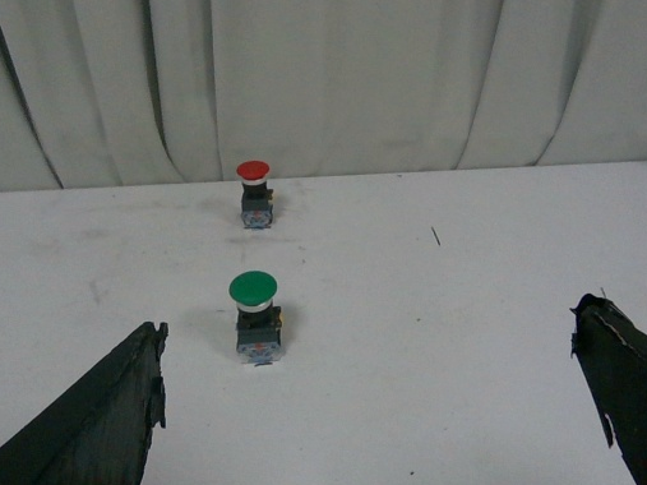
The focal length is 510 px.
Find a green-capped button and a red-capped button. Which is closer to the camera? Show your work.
Green-capped button: pixel (253, 287), depth ≈ 40.5 cm
Red-capped button: pixel (250, 171), depth ≈ 58.5 cm
Comparison: 40.5 < 58.5
Closer to the camera: green-capped button
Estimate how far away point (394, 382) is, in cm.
41.6
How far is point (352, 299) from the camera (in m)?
0.50
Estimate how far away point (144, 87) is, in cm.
62.1
